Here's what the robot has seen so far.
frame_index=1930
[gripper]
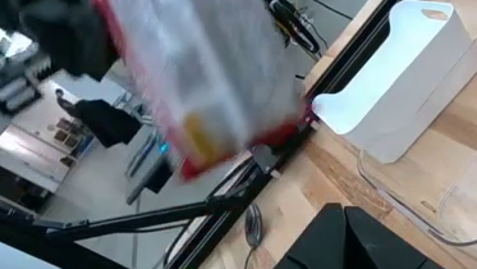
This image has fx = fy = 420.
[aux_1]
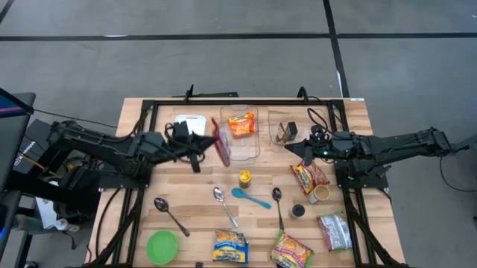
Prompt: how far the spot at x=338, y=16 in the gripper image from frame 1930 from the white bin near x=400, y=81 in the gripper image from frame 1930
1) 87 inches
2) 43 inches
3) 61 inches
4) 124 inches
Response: 4

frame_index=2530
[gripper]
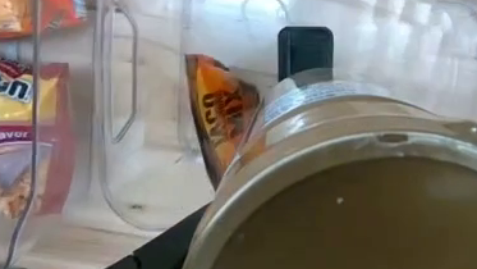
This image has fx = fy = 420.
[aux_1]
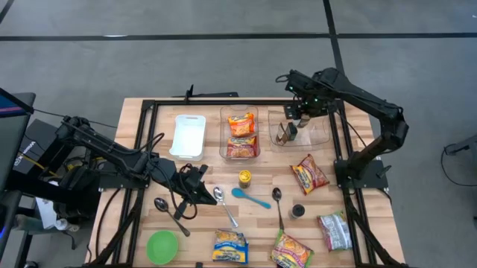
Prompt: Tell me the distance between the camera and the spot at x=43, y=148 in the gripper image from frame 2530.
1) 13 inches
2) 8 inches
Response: 1

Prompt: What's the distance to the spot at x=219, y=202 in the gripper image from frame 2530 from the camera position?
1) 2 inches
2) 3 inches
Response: 2

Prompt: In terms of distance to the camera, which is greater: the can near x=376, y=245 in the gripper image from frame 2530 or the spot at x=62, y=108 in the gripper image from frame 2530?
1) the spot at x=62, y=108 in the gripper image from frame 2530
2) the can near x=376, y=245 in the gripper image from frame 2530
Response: 1

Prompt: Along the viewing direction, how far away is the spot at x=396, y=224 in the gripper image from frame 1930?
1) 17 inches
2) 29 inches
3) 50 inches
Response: 1

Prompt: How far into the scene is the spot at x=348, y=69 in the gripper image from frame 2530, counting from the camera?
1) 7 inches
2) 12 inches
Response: 2

